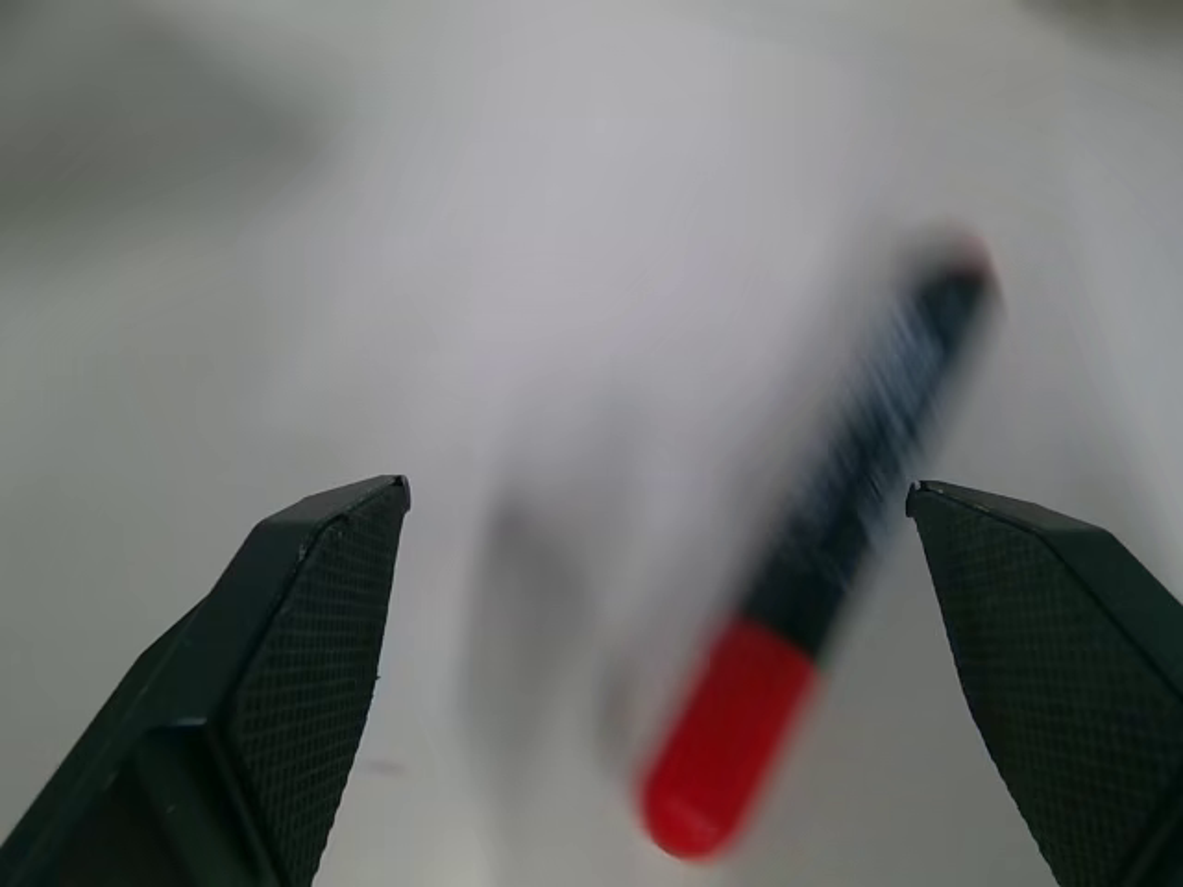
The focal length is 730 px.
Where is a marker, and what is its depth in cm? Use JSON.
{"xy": [823, 566], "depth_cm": 12.5}
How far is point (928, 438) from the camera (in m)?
0.138
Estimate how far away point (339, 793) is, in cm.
7.4
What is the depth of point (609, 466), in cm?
13.5
